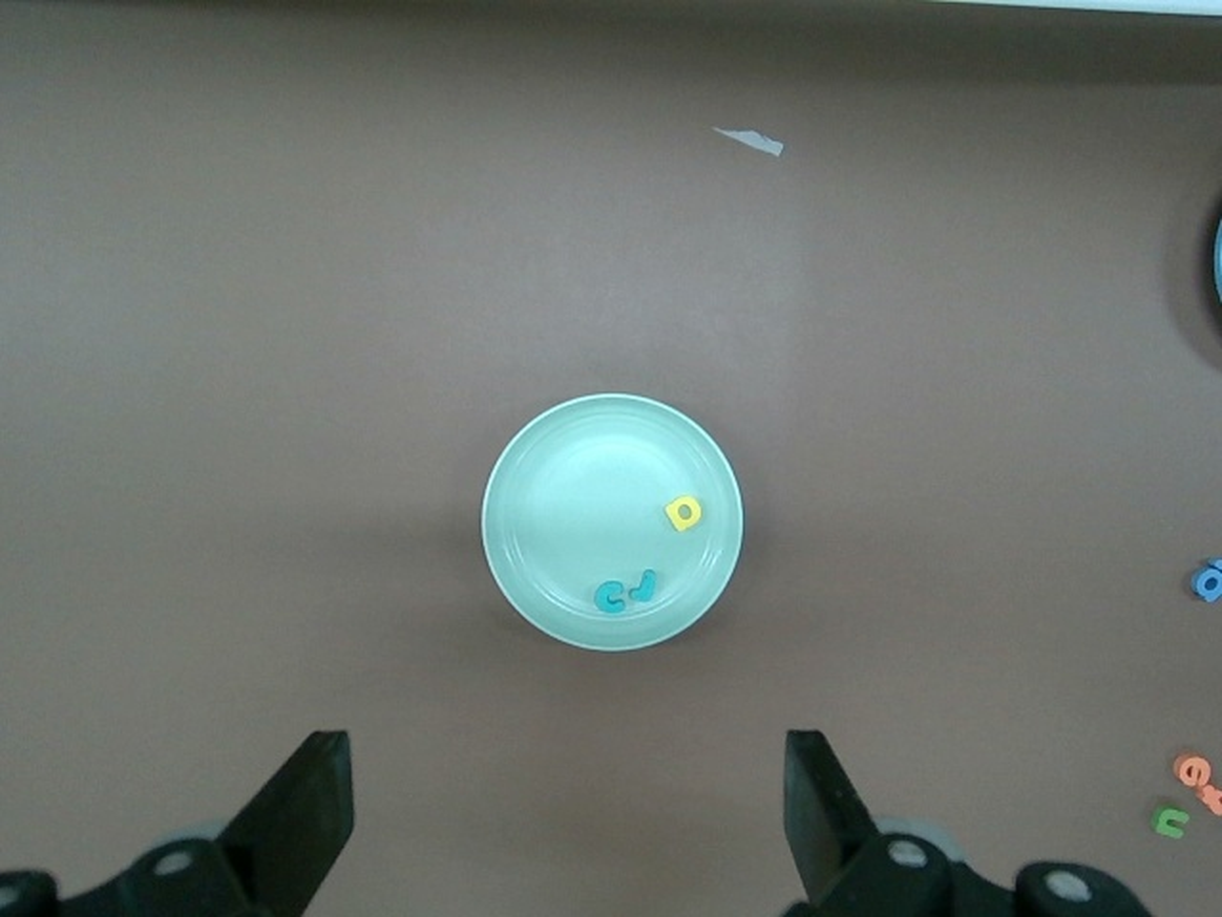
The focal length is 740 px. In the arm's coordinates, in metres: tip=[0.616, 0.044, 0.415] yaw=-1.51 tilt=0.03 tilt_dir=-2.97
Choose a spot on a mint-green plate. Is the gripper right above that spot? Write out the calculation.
Mint-green plate: at (583, 486)
Where the gripper would land: (602, 481)
Gap right in the picture ≈ -0.015 m
Gap up in the picture ≈ -0.004 m
Picture right, in the arm's axes = (cos(yaw), sin(yaw)) = (cos(-1.51), sin(-1.51)) = (0.061, -0.998)
Picture up, in the arm's axes = (-sin(yaw), cos(yaw)) = (0.998, 0.061)
Move = gap right × picture right + gap up × picture up = -0.015 × (0.061, -0.998) + (-0.004) × (0.998, 0.061) = (-0.005, 0.015) m
New position = tip + move = (0.616, 0.044) + (-0.005, 0.015) = (0.611, 0.059) m
Distance to move = √((-0.005)² + 0.015²) = 0.016 m
Lined up (within 0.02 m)? 0.016 < 0.02, so yes
